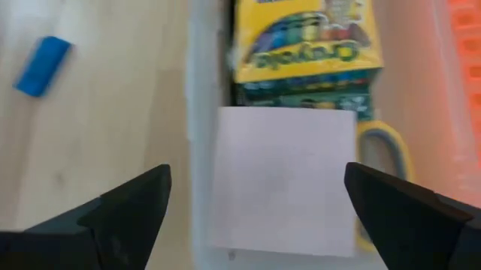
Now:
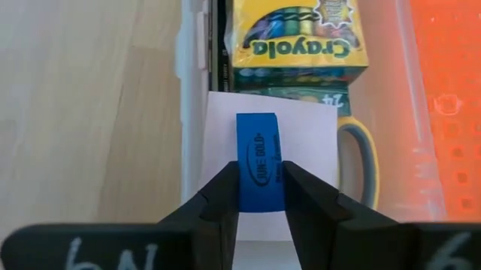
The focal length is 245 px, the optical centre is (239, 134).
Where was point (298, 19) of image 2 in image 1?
[301, 26]
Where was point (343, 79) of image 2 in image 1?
[358, 82]
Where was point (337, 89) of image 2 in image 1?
[355, 92]
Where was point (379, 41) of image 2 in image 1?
[415, 28]
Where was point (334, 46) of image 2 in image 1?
[340, 49]
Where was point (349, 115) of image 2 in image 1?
[373, 119]
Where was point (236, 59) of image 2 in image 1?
[239, 75]
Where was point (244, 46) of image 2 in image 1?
[246, 61]
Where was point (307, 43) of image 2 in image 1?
[311, 49]
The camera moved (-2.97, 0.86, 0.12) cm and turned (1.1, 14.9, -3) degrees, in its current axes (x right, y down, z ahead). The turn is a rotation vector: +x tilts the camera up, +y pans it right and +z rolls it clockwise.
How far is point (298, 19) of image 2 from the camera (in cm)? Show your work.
In image 1: (301, 26)
Lens distortion: small
Without the rotation = (301, 26) rotated by (-1.1, -14.9, 3) degrees = (241, 37)
Parallax in x = 241 - 298 = -57 px
Pixels from centre = 241 - 239 = 2 px
Depth = (focal length × move right - pixels from centre × move ahead) / parallax = (245 × (-2.97) - 2 × 0.12) / (-57) = (-727.65 - 0.24) / (-57) = -727.89 / (-57) = 12.8 cm
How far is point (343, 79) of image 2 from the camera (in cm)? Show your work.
In image 1: (358, 82)
Lens distortion: small
Without the rotation = (358, 82) rotated by (-1.1, -14.9, 3) degrees = (289, 95)
Parallax in x = 289 - 343 = -54 px
Pixels from centre = 289 - 239 = 50 px
Depth = (focal length × move right - pixels from centre × move ahead) / parallax = (245 × (-2.97) - 50 × 0.12) / (-54) = (-727.65 - 6) / (-54) = -733.65 / (-54) = 13.6 cm
